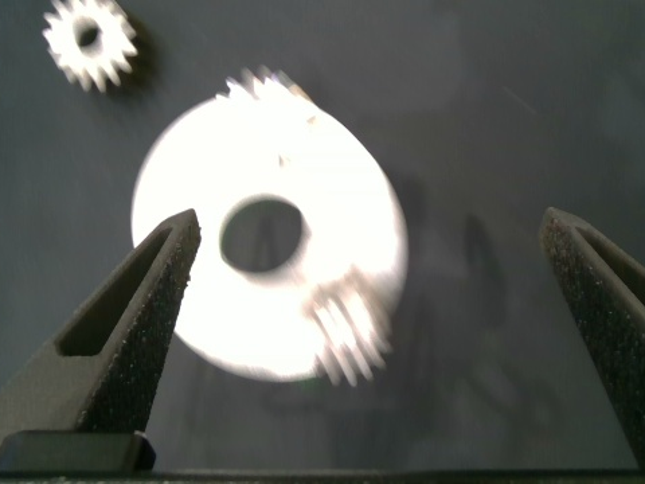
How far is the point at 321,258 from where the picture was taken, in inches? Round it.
That's 9 in.
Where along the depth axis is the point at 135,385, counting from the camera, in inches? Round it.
Looks like 3 in.
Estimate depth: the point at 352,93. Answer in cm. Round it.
Depth: 22 cm.
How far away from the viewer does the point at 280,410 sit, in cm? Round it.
24 cm, roughly.
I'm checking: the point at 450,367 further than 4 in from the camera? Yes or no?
yes
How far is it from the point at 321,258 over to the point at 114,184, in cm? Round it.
Estimated: 12 cm.
